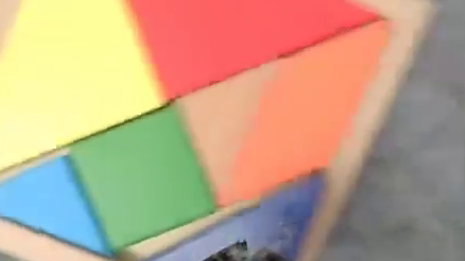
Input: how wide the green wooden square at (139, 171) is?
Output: ~3.5 cm.
